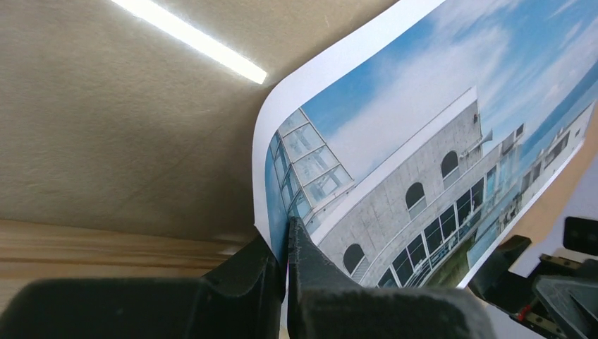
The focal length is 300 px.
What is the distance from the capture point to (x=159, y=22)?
90mm

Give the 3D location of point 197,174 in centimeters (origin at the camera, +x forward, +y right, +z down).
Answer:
(11.9, -4.2, 0.1)

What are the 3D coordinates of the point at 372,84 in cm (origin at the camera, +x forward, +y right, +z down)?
(14.7, 3.3, -4.3)

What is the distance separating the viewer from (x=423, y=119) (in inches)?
7.03

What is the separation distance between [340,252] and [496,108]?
0.161 metres

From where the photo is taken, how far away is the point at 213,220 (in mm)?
133

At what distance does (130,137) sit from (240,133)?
0.039 metres

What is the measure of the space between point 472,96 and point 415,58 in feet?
0.225

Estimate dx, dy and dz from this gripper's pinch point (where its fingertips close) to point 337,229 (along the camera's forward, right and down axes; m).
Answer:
(0.022, 0.027, 0.008)

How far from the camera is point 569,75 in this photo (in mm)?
276

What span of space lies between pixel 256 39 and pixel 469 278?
0.335 meters

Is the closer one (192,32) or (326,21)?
(192,32)

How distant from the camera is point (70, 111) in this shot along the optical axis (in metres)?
0.087

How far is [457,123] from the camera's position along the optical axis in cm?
20.1

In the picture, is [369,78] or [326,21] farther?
[369,78]

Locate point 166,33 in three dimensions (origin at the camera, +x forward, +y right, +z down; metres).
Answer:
(0.092, -0.042, -0.043)

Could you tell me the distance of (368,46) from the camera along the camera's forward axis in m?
0.137

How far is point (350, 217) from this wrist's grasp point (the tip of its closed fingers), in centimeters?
4.3

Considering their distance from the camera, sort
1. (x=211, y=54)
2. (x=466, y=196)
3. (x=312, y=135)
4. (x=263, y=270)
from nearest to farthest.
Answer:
1. (x=263, y=270)
2. (x=211, y=54)
3. (x=312, y=135)
4. (x=466, y=196)

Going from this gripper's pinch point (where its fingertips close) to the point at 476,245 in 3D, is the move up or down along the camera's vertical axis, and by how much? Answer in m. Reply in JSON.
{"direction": "down", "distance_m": 0.050}

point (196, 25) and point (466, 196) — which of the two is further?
point (466, 196)

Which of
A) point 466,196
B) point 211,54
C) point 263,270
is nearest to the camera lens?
point 263,270

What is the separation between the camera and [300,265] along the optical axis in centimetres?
8.5

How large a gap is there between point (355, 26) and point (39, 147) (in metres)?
0.123

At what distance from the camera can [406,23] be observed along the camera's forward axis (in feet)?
0.471

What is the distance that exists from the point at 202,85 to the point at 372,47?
0.260 ft

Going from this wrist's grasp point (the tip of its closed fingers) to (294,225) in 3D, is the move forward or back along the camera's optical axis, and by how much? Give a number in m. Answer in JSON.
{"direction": "back", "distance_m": 0.022}
